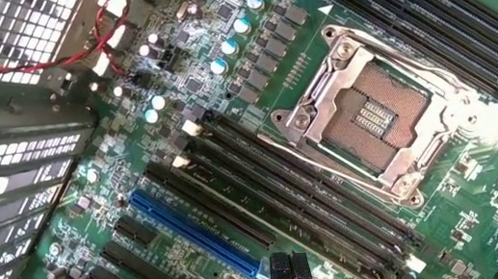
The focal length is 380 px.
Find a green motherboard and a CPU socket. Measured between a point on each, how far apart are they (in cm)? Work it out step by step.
Green motherboard: at (495, 191), depth ≈ 21.5 cm
CPU socket: at (378, 114), depth ≈ 21.6 cm
Offset across the image ≈ 8.1 cm
Depth offset = 21.6 - 21.5 = 0.1 cm
Straight-line distance = sqrt(offset across the image^2 + depth offset^2) = sqrt(8.1^2 + 0.1^2) = 8.1 cm
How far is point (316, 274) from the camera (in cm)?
23.4
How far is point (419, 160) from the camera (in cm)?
21.4
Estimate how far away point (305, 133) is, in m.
0.214
